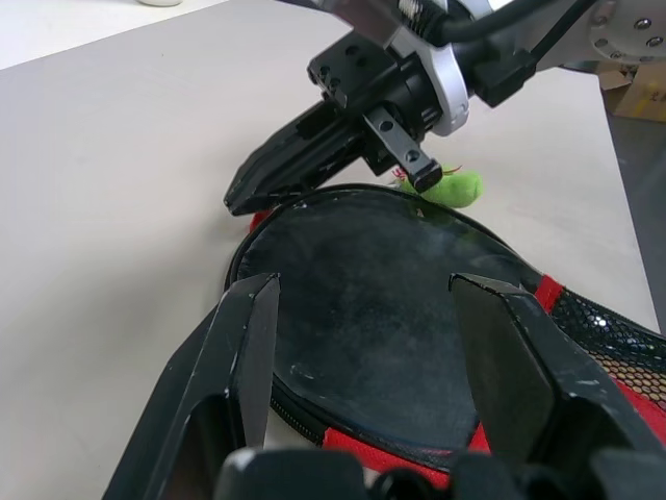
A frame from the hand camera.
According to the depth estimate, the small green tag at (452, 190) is 28.6cm from the camera.
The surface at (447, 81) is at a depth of 18.5cm.
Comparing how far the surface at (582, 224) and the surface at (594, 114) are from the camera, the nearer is the surface at (582, 224).
